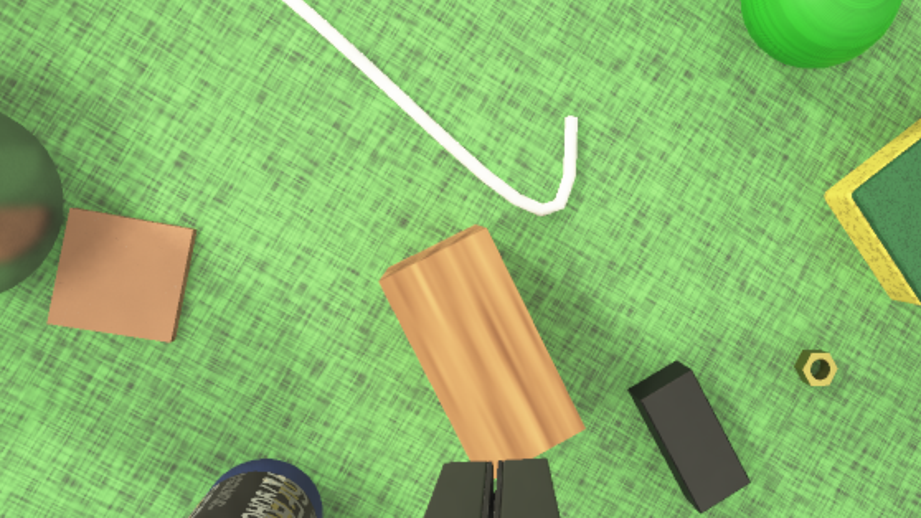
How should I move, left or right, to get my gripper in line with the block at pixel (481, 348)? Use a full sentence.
Aligning the TCP with the block at pixel (481, 348) requires a shift to the left.
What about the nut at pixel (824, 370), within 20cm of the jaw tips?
No.
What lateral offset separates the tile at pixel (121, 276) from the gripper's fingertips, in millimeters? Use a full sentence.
To line the gripper up with the tile at pixel (121, 276), it needs to move 164mm to the left.
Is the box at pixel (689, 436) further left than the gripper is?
No.
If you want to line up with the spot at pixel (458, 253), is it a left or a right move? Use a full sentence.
To grasp the spot at pixel (458, 253), the jaws have to slide left.
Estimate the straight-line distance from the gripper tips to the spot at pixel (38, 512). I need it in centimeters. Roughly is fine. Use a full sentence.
The distance from the fingertips to the spot at pixel (38, 512) is 25cm.
